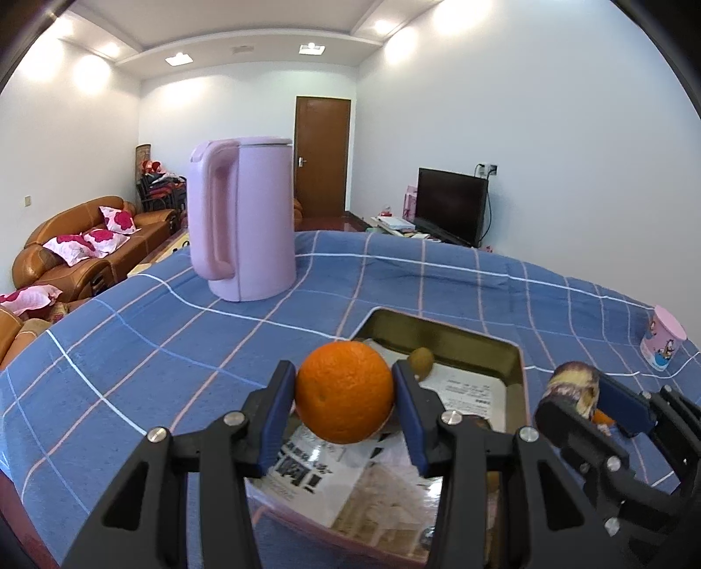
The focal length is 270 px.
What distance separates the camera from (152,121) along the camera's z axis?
269.5 cm

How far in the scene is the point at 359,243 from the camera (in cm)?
42.3

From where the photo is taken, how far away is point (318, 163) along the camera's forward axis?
3.887 meters

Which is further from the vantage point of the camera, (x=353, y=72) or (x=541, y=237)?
(x=353, y=72)

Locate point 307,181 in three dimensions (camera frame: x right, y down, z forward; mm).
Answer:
(-562, -1880, 3978)

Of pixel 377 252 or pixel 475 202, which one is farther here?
pixel 475 202

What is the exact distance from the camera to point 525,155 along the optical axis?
1106mm

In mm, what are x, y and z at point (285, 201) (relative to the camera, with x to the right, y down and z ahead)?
(-75, -128, 328)

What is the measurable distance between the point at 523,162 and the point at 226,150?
1.596 m

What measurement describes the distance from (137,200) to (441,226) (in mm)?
4160

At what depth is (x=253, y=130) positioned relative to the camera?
10.935 ft

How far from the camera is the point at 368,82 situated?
9.694ft

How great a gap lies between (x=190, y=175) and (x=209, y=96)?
4.404m

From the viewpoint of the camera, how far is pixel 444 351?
248mm

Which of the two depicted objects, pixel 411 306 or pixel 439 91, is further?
pixel 439 91

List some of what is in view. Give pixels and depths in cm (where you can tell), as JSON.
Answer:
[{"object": "pink plastic kettle", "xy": [243, 223], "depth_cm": 30.0}, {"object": "round orange fruit", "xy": [344, 391], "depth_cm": 10.0}, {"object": "small greenish-brown fruit", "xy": [421, 360], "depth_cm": 22.4}, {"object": "pink outer wall", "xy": [321, 535]}, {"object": "blue checked cloth", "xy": [131, 342], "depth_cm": 23.1}, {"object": "pink printed cup", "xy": [661, 339]}]

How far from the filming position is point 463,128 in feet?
5.077

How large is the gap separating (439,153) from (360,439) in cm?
234.3
